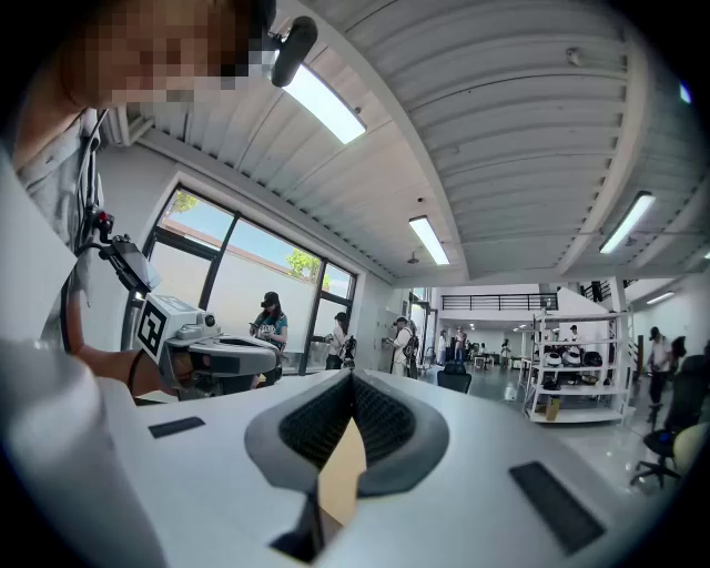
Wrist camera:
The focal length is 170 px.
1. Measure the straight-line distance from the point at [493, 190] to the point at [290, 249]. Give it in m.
2.90
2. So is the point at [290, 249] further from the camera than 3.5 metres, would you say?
no
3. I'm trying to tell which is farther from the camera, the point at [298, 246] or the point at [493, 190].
point at [298, 246]
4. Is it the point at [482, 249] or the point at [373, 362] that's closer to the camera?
point at [482, 249]
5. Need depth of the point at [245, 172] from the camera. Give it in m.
1.62
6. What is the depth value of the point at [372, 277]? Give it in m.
3.76
